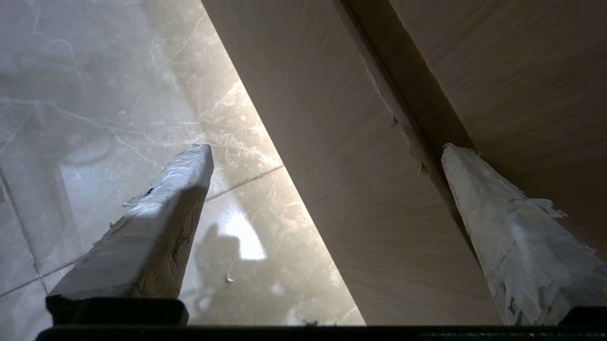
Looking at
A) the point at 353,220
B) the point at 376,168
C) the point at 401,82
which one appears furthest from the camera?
the point at 353,220

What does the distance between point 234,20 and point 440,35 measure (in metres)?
0.274

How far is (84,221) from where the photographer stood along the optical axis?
519 mm

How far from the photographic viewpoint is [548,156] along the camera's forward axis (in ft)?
0.318

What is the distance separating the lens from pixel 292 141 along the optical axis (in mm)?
324

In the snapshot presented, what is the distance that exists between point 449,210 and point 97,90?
649 mm

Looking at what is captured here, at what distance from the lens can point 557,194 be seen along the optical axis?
0.100 meters

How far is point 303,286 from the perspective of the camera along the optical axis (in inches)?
22.21

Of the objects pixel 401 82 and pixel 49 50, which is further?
pixel 49 50

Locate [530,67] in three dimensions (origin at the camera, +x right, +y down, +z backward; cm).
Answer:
(6.7, -3.1, -8.9)

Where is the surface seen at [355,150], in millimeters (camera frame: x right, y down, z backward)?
(34, -15, -210)

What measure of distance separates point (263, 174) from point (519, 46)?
53.0 cm

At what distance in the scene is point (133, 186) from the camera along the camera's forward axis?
0.547 m

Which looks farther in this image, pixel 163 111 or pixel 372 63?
pixel 163 111

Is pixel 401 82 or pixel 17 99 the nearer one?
pixel 401 82

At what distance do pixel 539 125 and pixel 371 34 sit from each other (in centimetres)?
9.4

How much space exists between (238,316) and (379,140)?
0.473m

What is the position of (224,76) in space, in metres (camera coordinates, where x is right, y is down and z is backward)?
(-0.167, -0.198, -0.627)

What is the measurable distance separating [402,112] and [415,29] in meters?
0.047

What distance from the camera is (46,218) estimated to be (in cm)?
51.0

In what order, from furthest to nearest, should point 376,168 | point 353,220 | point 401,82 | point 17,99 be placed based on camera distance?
point 17,99 > point 353,220 > point 376,168 > point 401,82

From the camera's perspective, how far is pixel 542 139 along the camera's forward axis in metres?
0.096

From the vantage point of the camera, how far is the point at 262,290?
21.62 inches
